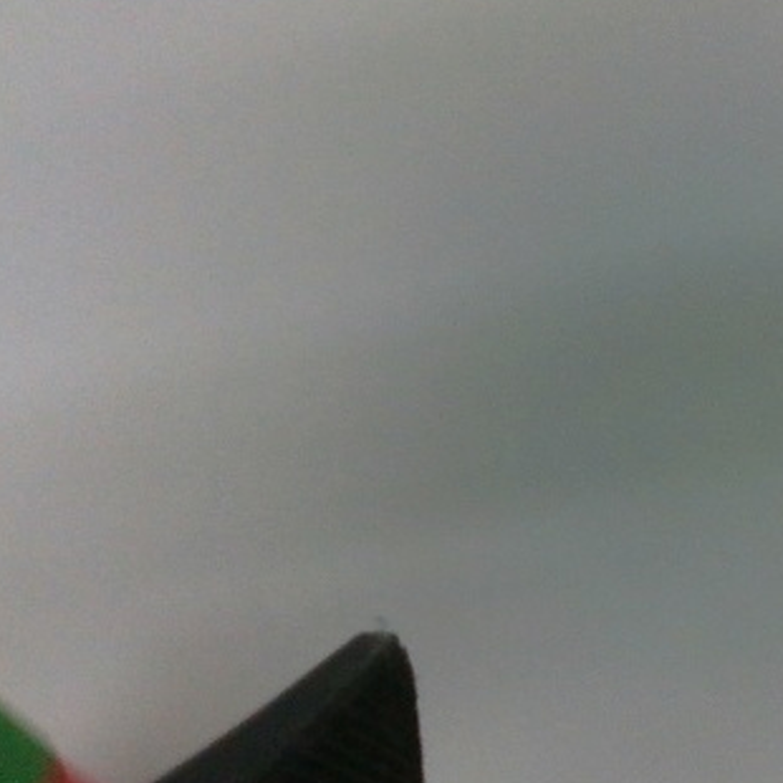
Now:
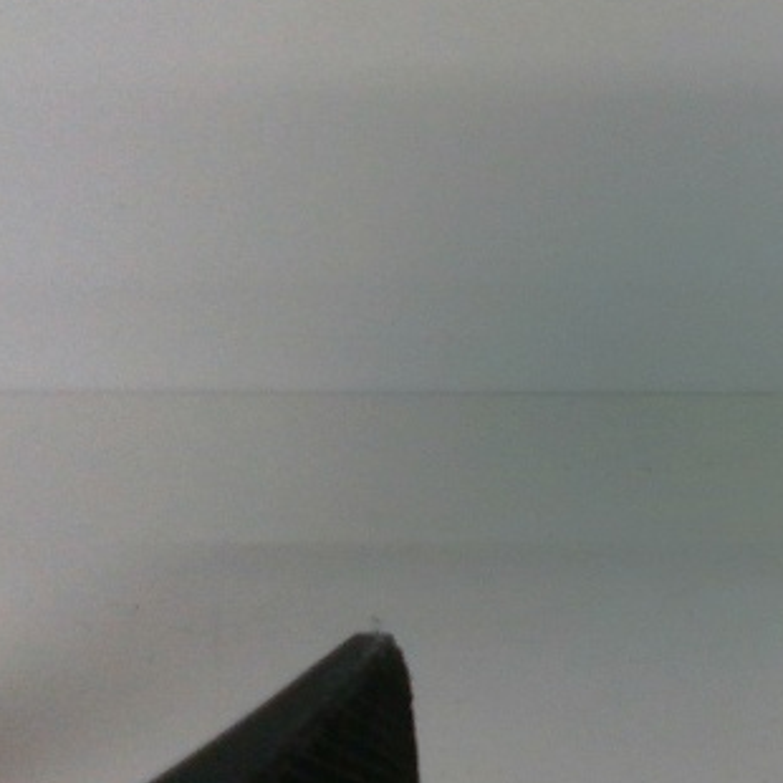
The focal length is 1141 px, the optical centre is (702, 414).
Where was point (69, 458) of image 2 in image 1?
[136, 375]
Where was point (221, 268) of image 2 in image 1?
[204, 128]
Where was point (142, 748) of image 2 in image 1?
hidden
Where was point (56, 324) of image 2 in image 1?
[67, 222]
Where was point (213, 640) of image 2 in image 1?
[338, 564]
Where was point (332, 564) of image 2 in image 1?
[422, 450]
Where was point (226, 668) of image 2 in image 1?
[358, 592]
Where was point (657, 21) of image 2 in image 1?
out of view
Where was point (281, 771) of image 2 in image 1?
on the gripper
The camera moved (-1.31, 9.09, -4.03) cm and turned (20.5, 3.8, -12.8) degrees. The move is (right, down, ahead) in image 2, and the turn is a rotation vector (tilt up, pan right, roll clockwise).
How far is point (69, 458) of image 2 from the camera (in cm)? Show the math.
In image 1: (136, 375)
Lens distortion: small
Corrected for the turn = (136, 375) rotated by (-20.5, -3.8, 12.8) degrees = (-6, 652)
Shift in y = 652 - 458 = 194 px
Pixels from centre = 652 - 414 = 238 px
Depth = (focal length * move down - pixels from centre * move ahead) / shift = (1141 * 9.09 - 238 * (-4.03)) / 194 = (10371.69 - (-959.14)) / 194 = 11330.83 / 194 = 58.4 cm
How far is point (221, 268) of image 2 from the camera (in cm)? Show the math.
In image 1: (204, 128)
Lens distortion: small
Corrected for the turn = (204, 128) rotated by (-20.5, -3.8, 12.8) degrees = (164, 427)
Shift in y = 427 - 268 = 159 px
Pixels from centre = 427 - 414 = 13 px
Depth = (focal length * move down - pixels from centre * move ahead) / shift = (1141 * 9.09 - 13 * (-4.03)) / 159 = (10371.69 - (-52.39)) / 159 = 10424.08 / 159 = 65.6 cm
